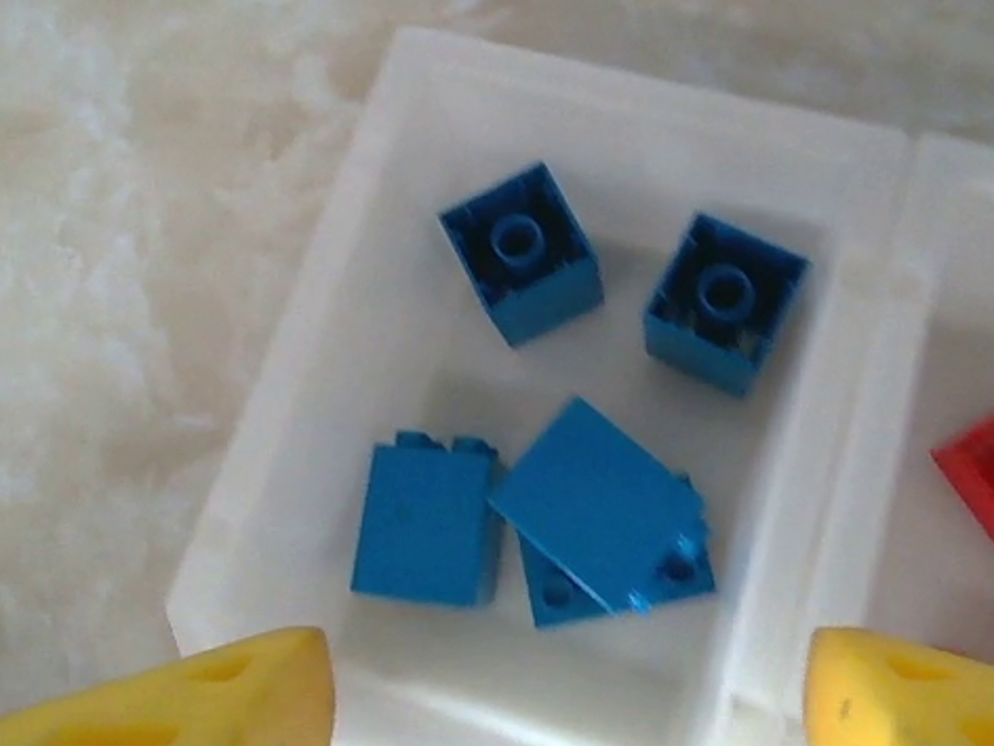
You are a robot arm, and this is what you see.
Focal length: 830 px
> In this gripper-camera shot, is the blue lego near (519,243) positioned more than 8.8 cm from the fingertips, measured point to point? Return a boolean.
True
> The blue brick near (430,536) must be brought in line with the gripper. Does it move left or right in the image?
Right.
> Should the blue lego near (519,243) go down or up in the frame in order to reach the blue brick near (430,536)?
Down.
